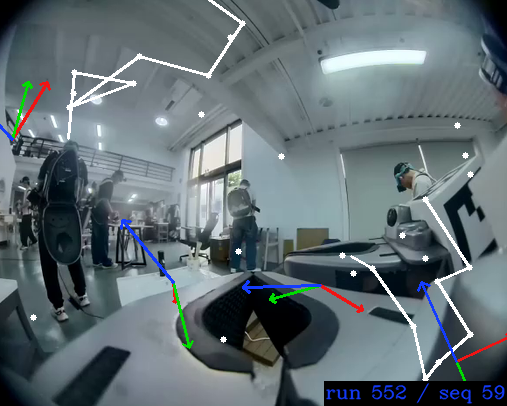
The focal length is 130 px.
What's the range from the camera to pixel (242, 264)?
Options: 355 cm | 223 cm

223 cm

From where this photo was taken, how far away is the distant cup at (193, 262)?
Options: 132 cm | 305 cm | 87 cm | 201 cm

87 cm

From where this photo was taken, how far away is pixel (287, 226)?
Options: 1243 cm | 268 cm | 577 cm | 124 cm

268 cm

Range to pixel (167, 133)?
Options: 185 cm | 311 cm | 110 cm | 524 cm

524 cm

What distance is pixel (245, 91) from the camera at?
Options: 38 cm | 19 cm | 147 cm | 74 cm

147 cm

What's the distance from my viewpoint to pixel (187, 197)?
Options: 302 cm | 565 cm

565 cm

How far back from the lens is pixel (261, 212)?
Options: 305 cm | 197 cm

305 cm

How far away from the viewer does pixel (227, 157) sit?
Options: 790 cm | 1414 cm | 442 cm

442 cm

